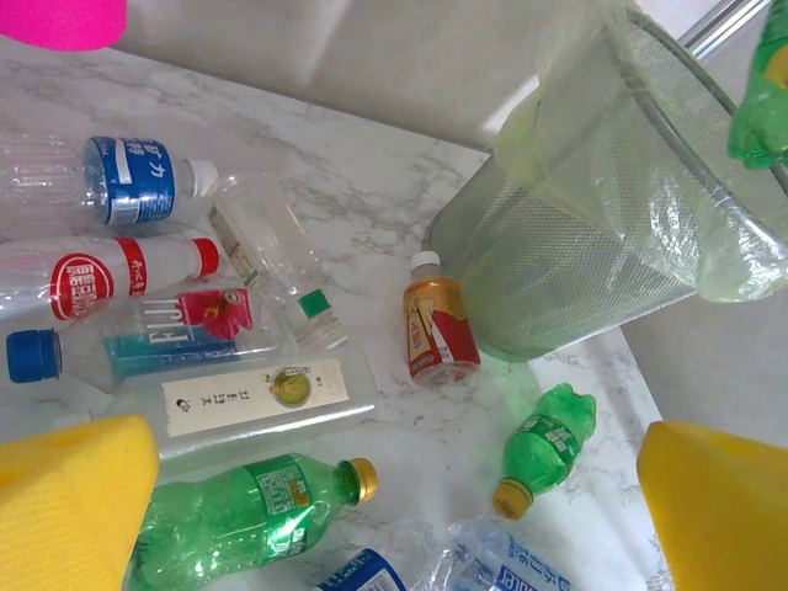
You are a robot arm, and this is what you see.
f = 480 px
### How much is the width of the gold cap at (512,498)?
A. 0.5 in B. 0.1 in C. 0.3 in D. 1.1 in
D

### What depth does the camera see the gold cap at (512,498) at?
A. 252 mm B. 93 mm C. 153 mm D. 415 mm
D

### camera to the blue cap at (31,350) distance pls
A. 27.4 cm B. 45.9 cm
A

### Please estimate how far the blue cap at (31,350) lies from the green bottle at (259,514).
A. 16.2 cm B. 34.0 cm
A

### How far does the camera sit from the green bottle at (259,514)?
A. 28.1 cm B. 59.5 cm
A

